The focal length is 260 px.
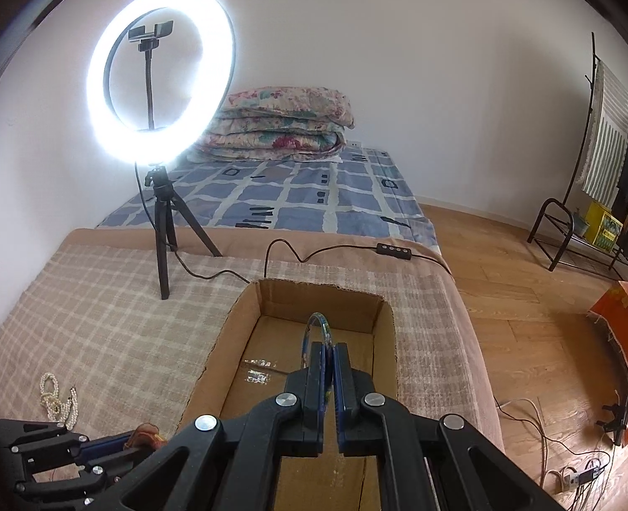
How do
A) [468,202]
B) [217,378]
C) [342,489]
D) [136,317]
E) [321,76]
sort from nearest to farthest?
1. [342,489]
2. [217,378]
3. [136,317]
4. [321,76]
5. [468,202]

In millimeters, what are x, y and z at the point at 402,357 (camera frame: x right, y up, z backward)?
(111, -127, -292)

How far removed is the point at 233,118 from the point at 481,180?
1.505 m

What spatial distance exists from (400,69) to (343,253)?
1298mm

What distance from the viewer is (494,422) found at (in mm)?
214

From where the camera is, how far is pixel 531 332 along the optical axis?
71.0 centimetres

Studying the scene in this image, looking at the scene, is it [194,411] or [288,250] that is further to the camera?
[288,250]

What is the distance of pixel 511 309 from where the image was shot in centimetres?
81.3

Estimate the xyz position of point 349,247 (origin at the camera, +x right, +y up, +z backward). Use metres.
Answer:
(0.068, 0.016, -0.490)

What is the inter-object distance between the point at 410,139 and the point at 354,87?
446 millimetres

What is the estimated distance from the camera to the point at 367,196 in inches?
30.14

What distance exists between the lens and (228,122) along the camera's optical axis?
0.944 m

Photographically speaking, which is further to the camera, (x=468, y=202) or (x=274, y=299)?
(x=468, y=202)

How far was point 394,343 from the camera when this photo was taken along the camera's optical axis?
0.778 feet

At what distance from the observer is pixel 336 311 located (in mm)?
315

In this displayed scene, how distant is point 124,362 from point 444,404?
0.413 metres

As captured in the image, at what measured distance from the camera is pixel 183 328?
318mm
